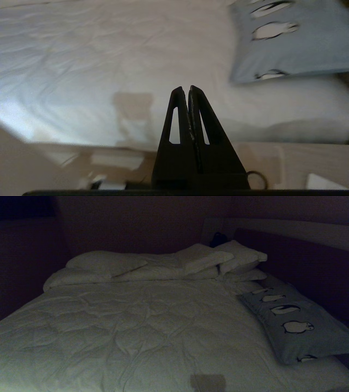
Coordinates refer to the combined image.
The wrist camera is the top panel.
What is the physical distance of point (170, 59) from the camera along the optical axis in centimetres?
67.3

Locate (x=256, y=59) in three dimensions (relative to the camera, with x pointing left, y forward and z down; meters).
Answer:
(-0.235, 0.502, -0.115)

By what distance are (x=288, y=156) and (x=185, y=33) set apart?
61.0cm

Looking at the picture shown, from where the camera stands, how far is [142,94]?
58.6 centimetres

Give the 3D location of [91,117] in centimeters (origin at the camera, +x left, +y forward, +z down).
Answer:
(29.1, 61.3, 6.4)

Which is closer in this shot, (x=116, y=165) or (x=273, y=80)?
(x=273, y=80)

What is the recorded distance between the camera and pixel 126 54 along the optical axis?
723mm

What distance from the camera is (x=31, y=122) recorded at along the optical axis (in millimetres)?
678

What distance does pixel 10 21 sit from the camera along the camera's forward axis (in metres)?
1.090

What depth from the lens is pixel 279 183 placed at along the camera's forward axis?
434 millimetres

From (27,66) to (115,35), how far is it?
396 millimetres

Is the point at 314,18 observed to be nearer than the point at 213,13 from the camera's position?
Yes

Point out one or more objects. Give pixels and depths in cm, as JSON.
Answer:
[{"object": "penguin pillow", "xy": [289, 40], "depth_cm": 47.4}]

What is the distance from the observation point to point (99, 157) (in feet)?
3.508

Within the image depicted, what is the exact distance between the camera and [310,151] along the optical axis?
47.7cm

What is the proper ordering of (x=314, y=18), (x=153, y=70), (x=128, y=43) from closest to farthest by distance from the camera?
(x=314, y=18)
(x=153, y=70)
(x=128, y=43)

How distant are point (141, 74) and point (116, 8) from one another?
0.680m

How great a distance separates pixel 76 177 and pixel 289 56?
1.191 meters
